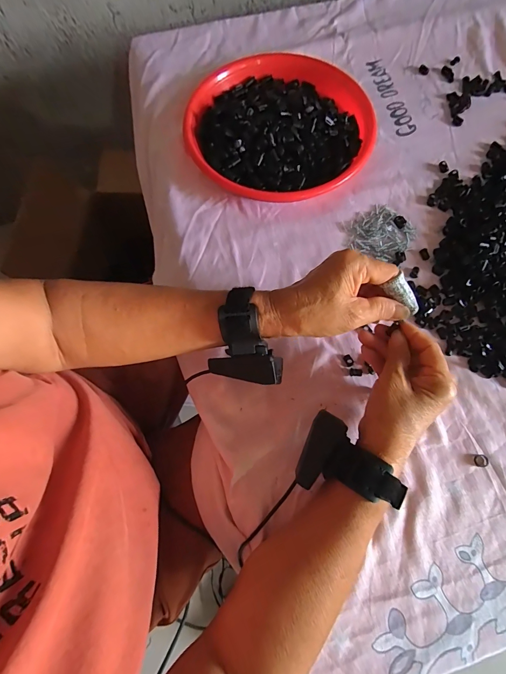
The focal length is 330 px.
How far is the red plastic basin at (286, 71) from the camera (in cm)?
45.1
